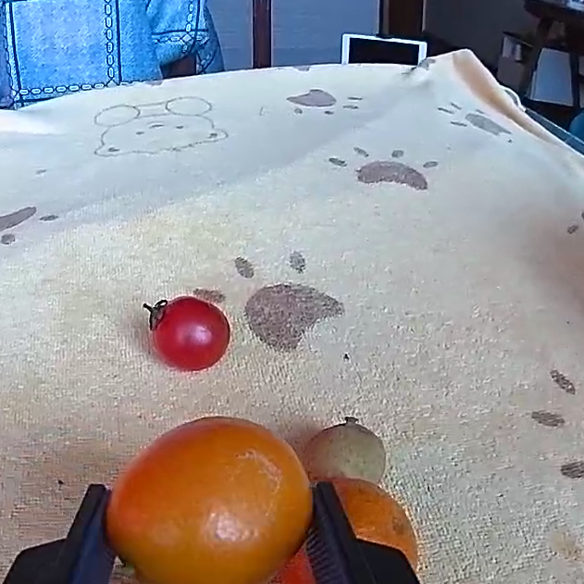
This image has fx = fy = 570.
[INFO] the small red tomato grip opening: 3.1 centimeters.
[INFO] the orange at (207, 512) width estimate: 3.8 centimeters.
